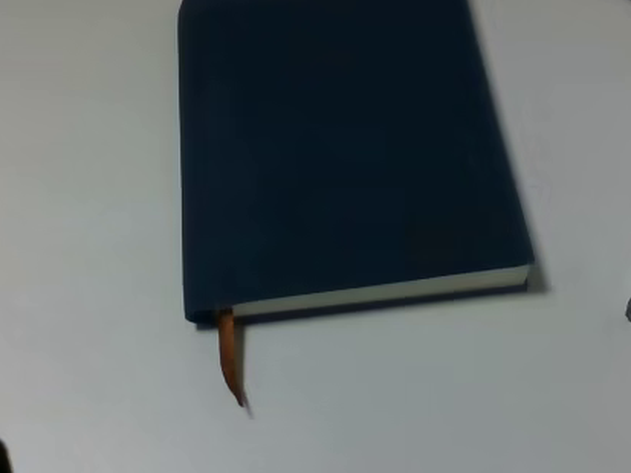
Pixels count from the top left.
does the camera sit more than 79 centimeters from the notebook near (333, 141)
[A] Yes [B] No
B
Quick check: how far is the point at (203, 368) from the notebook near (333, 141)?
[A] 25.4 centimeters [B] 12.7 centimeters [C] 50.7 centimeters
B
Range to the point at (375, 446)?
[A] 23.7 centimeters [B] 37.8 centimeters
B
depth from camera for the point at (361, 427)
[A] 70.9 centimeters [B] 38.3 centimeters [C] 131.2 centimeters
B
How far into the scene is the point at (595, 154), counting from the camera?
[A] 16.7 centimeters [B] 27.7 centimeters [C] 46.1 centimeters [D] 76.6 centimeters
C
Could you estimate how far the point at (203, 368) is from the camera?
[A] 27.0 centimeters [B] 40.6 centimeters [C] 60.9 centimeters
B
